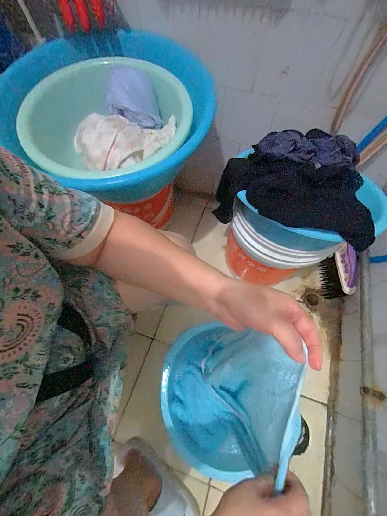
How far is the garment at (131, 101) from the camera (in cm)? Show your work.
Edge pixels: (138, 69), (138, 125)
True size ~ 14.2 cm
Size in the image = 125 - 69 = 56 px
Focal length ~ 210 px
Depth = focal length * true size / size in the image = 210 * 14.2 / 56 = 53.2 cm
